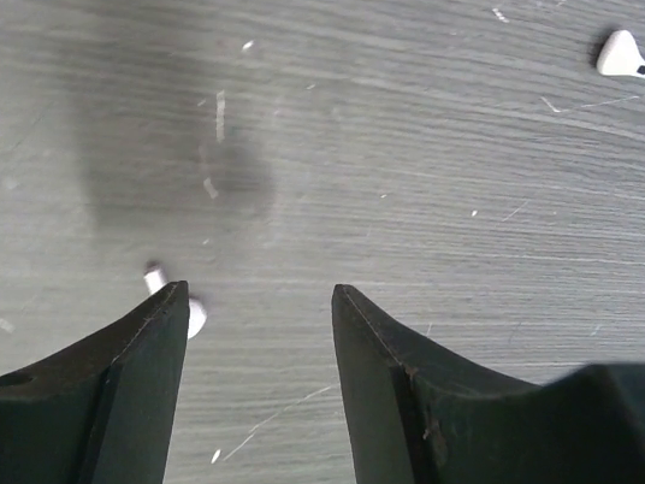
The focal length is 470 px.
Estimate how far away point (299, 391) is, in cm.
23.3
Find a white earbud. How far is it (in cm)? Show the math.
Position in the image: (619, 57)
Edges: (626, 74), (629, 32)
Size in the image = √((629 − 626)² + (74 − 32)²) = 42 px
True size ≈ 1.6 cm
Distance from the camera = focal length × true size ÷ size in the image = 470 × 1.6 ÷ 42 = 17.9 cm
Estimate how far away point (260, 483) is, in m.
0.257
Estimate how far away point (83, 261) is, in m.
0.176
